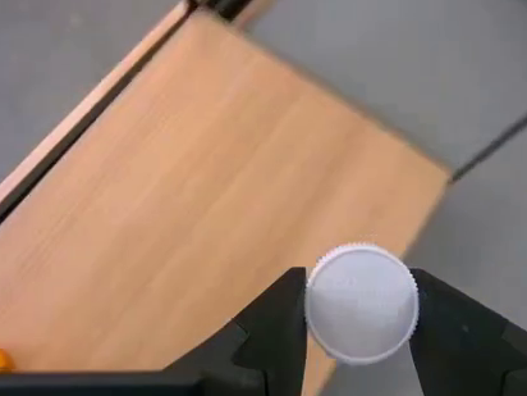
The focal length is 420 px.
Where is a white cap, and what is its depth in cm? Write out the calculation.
Location: (362, 291)
Edge pixels: (361, 244), (361, 364)
Size in pixels = 364 - 244 = 120 px
Actual size ≈ 2.7 cm
Distance = focal length * actual size / size in pixels = 420 * 2.7 / 120 = 9.4 cm
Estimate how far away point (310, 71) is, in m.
0.31
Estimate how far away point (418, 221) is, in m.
0.25
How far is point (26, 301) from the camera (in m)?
0.22
